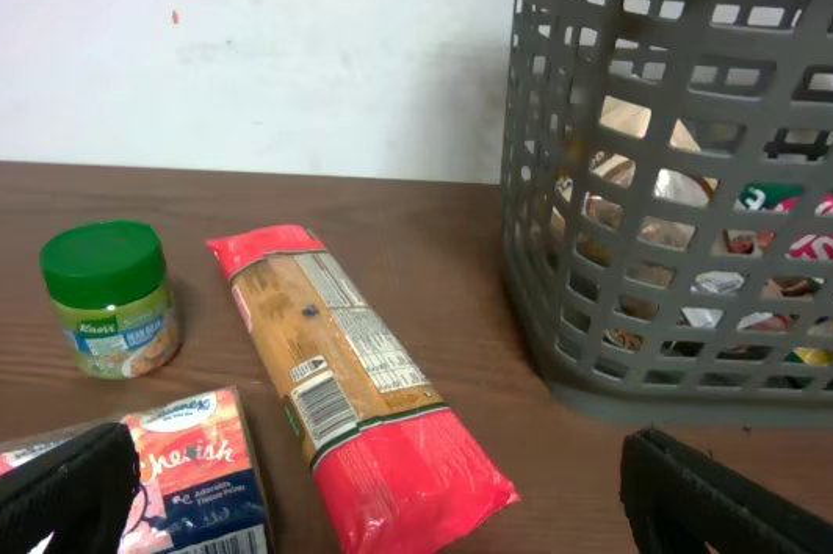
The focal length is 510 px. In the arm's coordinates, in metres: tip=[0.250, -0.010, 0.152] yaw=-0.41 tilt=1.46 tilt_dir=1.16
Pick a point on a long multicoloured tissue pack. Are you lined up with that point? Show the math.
Long multicoloured tissue pack: pixel (199, 507)
Spot straight below the gripper: below the picture
Gap right in the picture: about -0.065 m
Gap up in the picture: about 0.056 m
Picture right, in the arm's axes = (cos(yaw), sin(yaw)) = (cos(-0.41), sin(-0.41)) = (0.917, -0.399)
Picture up, in the arm's axes = (-sin(yaw), cos(yaw)) = (0.399, 0.917)
Move = gap right * picture right + gap up * picture up = -0.065 * (0.917, -0.399) + 0.056 * (0.399, 0.917) = (-0.037, 0.077) m
New position = tip + move = (0.250, -0.010) + (-0.037, 0.077) = (0.213, 0.067) m
Length of the move = sqrt((-0.037)^2 + 0.077^2) = 0.085 m
Lined up (within 0.02 m)? 0.085 >= 0.02, so no
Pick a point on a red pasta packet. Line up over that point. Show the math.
Red pasta packet: pixel (412, 482)
Spot straight below the gripper: below the picture
Gap right in the picture: about 0.024 m
Gap up in the picture: about 0.086 m
Picture right, in the arm's axes = (cos(yaw), sin(yaw)) = (cos(-0.41), sin(-0.41)) = (0.917, -0.399)
Picture up, in the arm's axes = (-sin(yaw), cos(yaw)) = (0.399, 0.917)
Move = gap right * picture right + gap up * picture up = 0.024 * (0.917, -0.399) + 0.086 * (0.399, 0.917) = (0.056, 0.069) m
New position = tip + move = (0.250, -0.010) + (0.056, 0.069) = (0.306, 0.059) m
Length of the move = sqrt(0.056^2 + 0.069^2) = 0.089 m
Already lined up (within 0.02 m)? 0.089 >= 0.02, so no
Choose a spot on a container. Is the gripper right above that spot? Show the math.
Container: pixel (788, 116)
Spot straight below the gripper: below the picture
Gap right in the picture: about 0.153 m
Gap up in the picture: about 0.131 m
Picture right, in the arm's axes = (cos(yaw), sin(yaw)) = (cos(-0.41), sin(-0.41)) = (0.917, -0.399)
Picture up, in the arm's axes = (-sin(yaw), cos(yaw)) = (0.399, 0.917)
Move = gap right * picture right + gap up * picture up = 0.153 * (0.917, -0.399) + 0.131 * (0.399, 0.917) = (0.193, 0.059) m
New position = tip + move = (0.250, -0.010) + (0.193, 0.059) = (0.443, 0.049) m
Length of the move = sqrt(0.193^2 + 0.059^2) = 0.202 m
Lined up (within 0.02 m)? 0.202 >= 0.02, so no
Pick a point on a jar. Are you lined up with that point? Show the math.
Jar: pixel (102, 257)
Spot straight below the gripper: below the picture
Gap right in the picture: about -0.155 m
Gap up in the picture: about 0.187 m
Picture right, in the arm's axes = (cos(yaw), sin(yaw)) = (cos(-0.41), sin(-0.41)) = (0.917, -0.399)
Picture up, in the arm's axes = (-sin(yaw), cos(yaw)) = (0.399, 0.917)
Move = gap right * picture right + gap up * picture up = -0.155 * (0.917, -0.399) + 0.187 * (0.399, 0.917) = (-0.068, 0.233) m
New position = tip + move = (0.250, -0.010) + (-0.068, 0.233) = (0.182, 0.223) m
Length of the move = sqrt((-0.068)^2 + 0.233^2) = 0.243 m
Lined up (within 0.02 m)? 0.243 >= 0.02, so no
